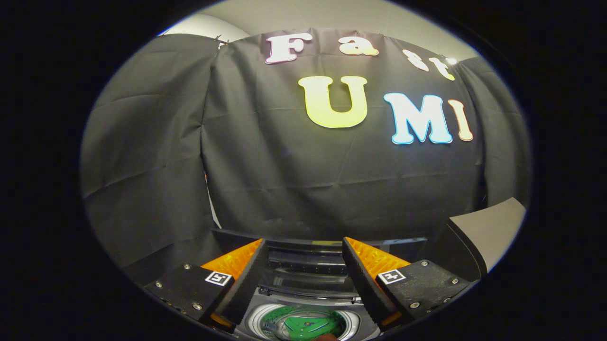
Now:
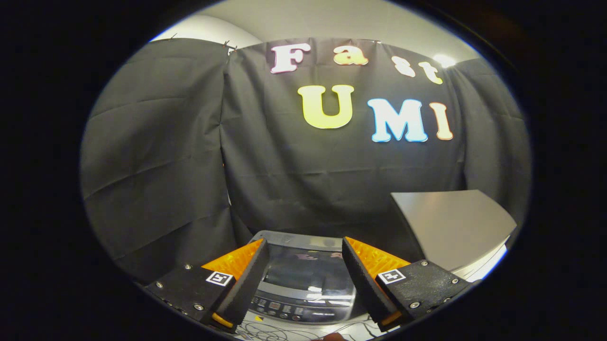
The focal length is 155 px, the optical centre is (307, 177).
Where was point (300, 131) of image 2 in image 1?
[303, 132]
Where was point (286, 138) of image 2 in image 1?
[284, 140]
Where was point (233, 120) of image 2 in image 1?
[217, 119]
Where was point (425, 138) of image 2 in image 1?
[450, 139]
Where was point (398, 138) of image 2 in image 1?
[422, 139]
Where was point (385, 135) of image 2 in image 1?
[407, 136]
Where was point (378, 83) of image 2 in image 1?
[392, 76]
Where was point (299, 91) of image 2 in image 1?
[301, 82]
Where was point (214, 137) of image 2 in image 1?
[192, 141]
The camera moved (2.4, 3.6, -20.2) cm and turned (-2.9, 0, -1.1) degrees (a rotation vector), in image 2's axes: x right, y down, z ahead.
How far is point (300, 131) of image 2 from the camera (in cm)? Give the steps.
Same point in image 1: (303, 132)
Lens distortion: too large to triangulate
Estimated depth: about 85.1 cm
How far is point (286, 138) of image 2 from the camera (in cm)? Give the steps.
Same point in image 1: (284, 140)
Lens distortion: too large to triangulate
Estimated depth: about 84.8 cm
